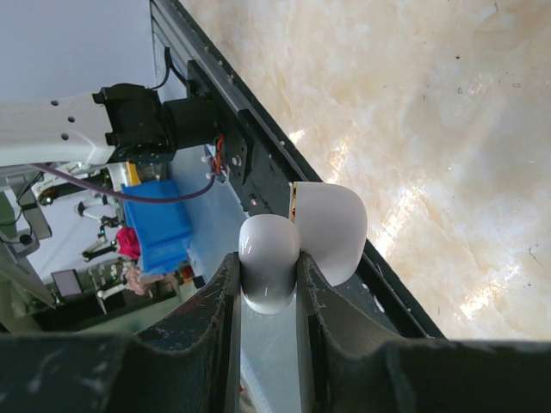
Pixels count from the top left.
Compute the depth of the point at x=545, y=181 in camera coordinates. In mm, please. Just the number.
163

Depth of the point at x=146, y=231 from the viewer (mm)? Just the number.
789

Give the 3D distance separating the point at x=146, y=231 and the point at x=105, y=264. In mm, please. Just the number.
2894

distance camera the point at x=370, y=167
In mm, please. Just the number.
265

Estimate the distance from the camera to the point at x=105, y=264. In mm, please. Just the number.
3354

